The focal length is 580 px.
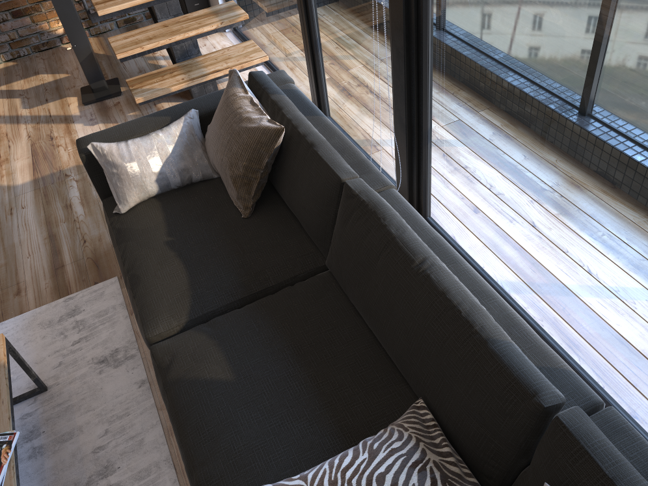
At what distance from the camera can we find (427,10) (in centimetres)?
200

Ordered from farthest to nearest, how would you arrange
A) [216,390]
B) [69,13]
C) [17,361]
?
1. [69,13]
2. [17,361]
3. [216,390]

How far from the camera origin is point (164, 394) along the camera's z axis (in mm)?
1794

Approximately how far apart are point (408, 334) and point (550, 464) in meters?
0.50

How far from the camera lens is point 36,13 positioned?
178 inches

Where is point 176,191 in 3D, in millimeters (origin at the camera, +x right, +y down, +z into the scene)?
(-629, -219, 2465)

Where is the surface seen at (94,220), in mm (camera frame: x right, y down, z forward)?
(-1194, -115, 3005)

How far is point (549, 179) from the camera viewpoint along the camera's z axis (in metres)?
1.76

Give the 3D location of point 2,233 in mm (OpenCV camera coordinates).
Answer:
(-1687, -51, 3024)

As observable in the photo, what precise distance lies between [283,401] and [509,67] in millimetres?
1191

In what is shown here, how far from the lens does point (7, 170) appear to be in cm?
346

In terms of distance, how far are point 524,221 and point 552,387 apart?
0.81m

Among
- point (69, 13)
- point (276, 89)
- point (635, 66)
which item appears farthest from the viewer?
point (69, 13)

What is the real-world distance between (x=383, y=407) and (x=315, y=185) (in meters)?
0.80

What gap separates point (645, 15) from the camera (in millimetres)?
1253

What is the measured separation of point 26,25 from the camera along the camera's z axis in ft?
14.9

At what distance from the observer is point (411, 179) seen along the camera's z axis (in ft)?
8.44

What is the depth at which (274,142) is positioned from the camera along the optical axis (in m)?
2.14

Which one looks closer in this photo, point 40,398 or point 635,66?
point 635,66

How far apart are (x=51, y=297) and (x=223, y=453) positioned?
148cm

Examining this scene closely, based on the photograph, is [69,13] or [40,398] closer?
[40,398]

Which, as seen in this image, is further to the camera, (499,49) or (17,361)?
(17,361)

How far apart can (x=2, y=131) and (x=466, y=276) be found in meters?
3.42
